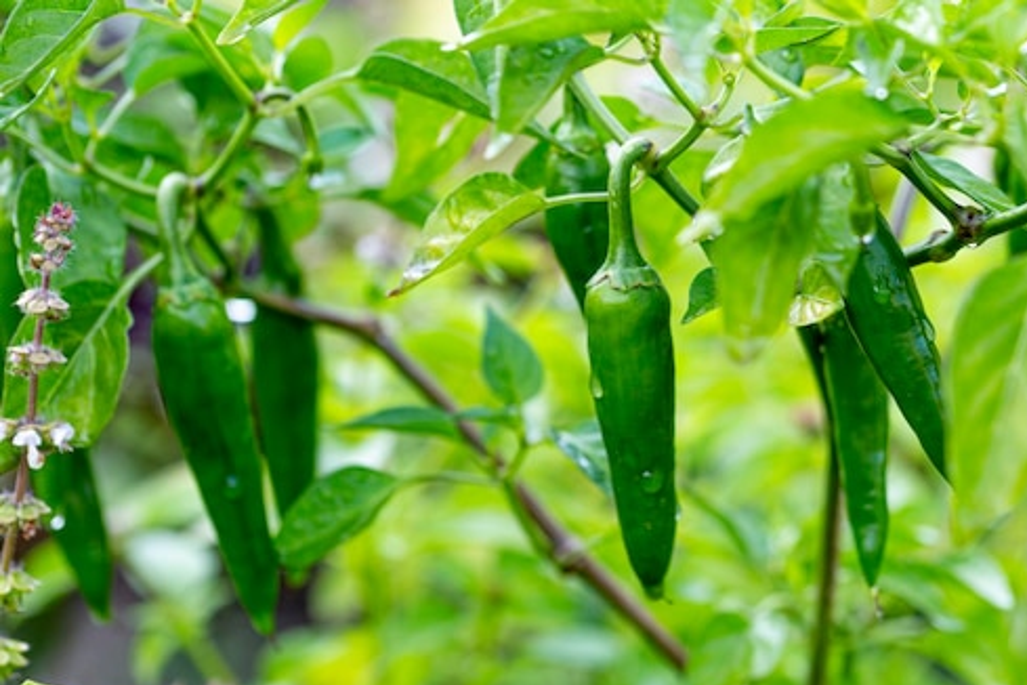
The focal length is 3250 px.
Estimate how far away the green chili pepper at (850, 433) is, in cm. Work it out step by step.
Opposite edges: (824, 321), (876, 582)
True span ≈ 6.6 cm
Span in pixels = sqrt((876 - 824)^2 + (582 - 321)^2) = 266 px
Depth = focal length * true span / span in pixels = 3250 * 6.6 / 266 = 80.6 cm
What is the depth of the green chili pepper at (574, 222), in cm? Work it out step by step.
Opposite edges: (577, 98), (577, 301)
True span ≈ 5.2 cm
Span in pixels = 301 - 98 = 203 px
Depth = focal length * true span / span in pixels = 3250 * 5.2 / 203 = 83.3 cm
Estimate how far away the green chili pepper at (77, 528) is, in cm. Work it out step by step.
Opposite edges: (59, 453), (99, 618)
True span ≈ 4.6 cm
Span in pixels = sqrt((99 - 59)^2 + (618 - 453)^2) = 170 px
Depth = focal length * true span / span in pixels = 3250 * 4.6 / 170 = 87.9 cm
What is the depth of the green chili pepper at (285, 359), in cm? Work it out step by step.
Opposite edges: (281, 226), (279, 514)
True span ≈ 8.2 cm
Span in pixels = sqrt((281 - 279)^2 + (514 - 226)^2) = 288 px
Depth = focal length * true span / span in pixels = 3250 * 8.2 / 288 = 92.5 cm
